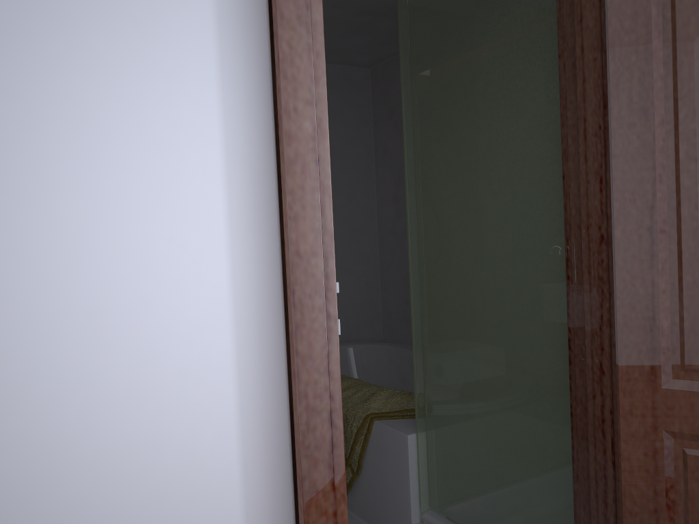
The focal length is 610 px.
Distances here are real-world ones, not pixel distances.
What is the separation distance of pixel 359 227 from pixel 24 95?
3.38 meters

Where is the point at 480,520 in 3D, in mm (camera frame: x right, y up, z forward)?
(424, -835, 1951)

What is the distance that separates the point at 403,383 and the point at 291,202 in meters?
2.90

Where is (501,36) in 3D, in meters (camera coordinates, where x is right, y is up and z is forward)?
(0.44, 0.65, 1.74)

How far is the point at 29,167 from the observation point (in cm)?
79

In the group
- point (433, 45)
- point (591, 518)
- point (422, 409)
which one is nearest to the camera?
point (591, 518)

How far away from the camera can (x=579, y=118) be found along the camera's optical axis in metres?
1.38

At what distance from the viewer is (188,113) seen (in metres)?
0.89

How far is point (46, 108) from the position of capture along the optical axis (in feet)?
2.62

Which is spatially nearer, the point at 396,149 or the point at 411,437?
the point at 411,437

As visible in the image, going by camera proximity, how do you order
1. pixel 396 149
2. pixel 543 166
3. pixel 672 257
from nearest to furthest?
pixel 672 257
pixel 543 166
pixel 396 149

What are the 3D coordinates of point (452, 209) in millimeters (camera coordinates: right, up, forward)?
(336, 173, 1978)

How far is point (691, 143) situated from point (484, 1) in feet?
2.76

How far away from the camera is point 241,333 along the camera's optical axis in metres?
0.94

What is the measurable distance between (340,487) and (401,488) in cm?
137

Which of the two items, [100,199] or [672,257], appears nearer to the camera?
[100,199]

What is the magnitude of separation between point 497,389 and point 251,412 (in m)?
1.10

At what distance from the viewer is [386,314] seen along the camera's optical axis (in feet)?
13.7

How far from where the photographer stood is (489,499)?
191 centimetres

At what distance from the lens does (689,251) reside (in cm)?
122

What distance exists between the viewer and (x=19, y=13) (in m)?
0.78

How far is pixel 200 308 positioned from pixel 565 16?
43.6 inches
